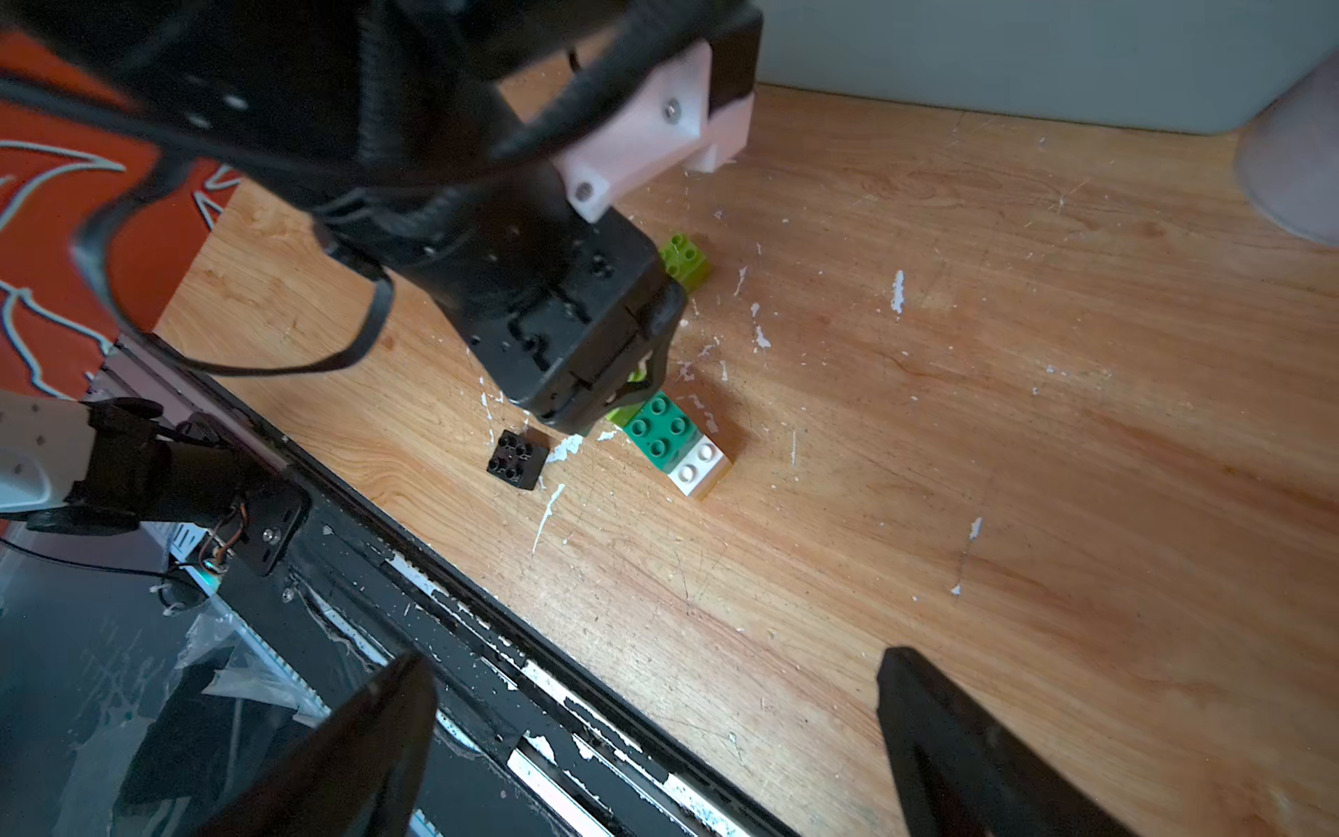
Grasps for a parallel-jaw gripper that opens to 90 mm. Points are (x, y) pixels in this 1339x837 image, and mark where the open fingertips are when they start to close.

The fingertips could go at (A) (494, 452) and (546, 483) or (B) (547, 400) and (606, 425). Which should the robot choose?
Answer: A

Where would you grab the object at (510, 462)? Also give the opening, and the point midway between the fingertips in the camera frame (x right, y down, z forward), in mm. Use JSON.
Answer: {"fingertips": [[505, 511], [543, 415]], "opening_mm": 70, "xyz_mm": [-96, 37, 345]}

